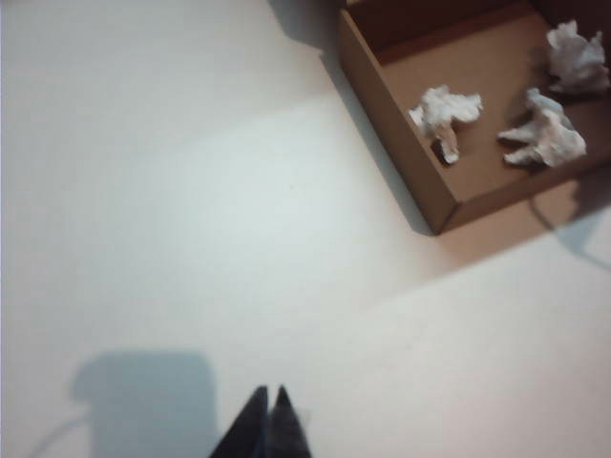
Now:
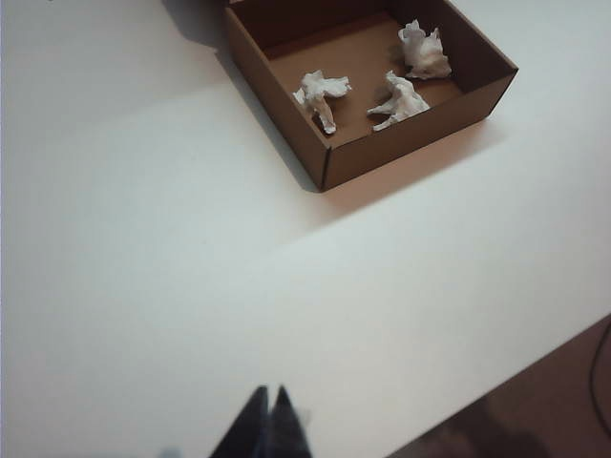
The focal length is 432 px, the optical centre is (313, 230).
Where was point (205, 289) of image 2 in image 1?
[299, 345]
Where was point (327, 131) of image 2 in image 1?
[448, 160]
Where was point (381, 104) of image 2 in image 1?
[517, 127]
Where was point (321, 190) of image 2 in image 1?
[435, 233]
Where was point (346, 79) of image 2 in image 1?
[477, 98]
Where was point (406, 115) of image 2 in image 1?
[553, 151]
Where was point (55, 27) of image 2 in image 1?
[152, 20]
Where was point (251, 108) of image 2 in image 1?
[359, 125]
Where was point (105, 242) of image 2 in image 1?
[198, 279]
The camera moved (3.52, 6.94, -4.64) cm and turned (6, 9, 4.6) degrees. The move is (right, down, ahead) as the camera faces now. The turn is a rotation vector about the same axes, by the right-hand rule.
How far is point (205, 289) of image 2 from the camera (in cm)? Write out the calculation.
In image 1: (299, 345)
Lens distortion: small
With the camera's turn undone = (299, 345) rotated by (-6, -9, -4.6) degrees = (240, 401)
Shift in y = 401 − 289 = 112 px
Pixels from centre = 401 − 230 = 171 px
Depth = (focal length × move down − pixels from centre × move ahead) / shift = (432 × 6.94 − 171 × (-4.64)) / 112 = (2998.08 − (-793.44)) / 112 = 3791.52 / 112 = 33.9 cm
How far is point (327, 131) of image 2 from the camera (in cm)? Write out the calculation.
In image 1: (448, 160)
Lens distortion: small
With the camera's turn undone = (448, 160) rotated by (-6, -9, -4.6) degrees = (371, 200)
Shift in y = 200 − 131 = 69 px
Pixels from centre = 200 − 230 = -30 px
Depth = (focal length × move down − pixels from centre × move ahead) / shift = (432 × 6.94 − (-30) × (-4.64)) / 69 = (2998.08 − 139.2) / 69 = 2858.88 / 69 = 41.4 cm
